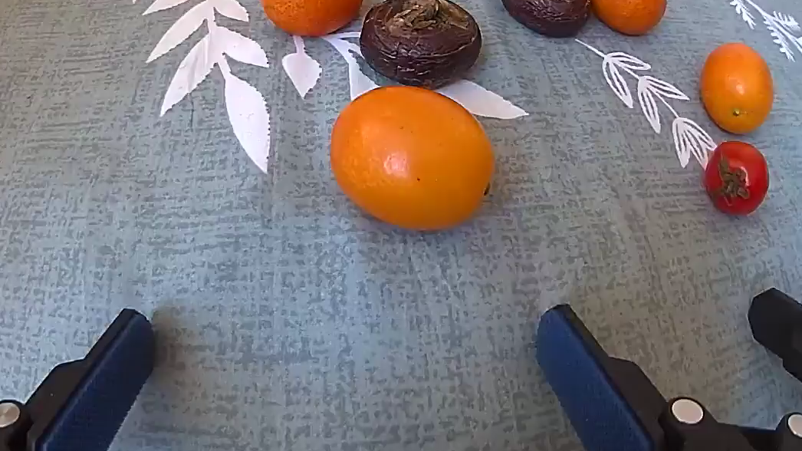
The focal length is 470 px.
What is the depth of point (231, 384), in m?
0.102
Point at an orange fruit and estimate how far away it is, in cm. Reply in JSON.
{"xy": [411, 155], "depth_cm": 11.0}
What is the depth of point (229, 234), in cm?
12.6
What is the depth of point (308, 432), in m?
0.096
